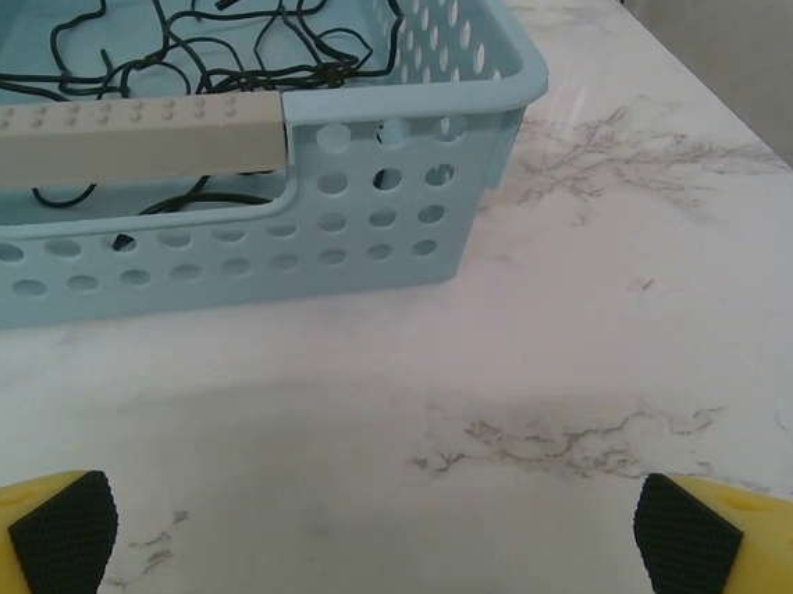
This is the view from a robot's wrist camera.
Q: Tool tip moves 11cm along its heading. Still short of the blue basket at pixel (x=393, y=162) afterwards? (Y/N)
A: N
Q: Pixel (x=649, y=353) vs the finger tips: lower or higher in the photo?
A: Pixel (x=649, y=353) is higher in the photo.
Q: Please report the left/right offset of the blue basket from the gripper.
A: From here, 0.4cm to the right.
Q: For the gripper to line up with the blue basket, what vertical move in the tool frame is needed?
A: Moving 4.1cm up aligns it.
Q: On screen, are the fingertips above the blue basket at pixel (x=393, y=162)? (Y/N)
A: N.
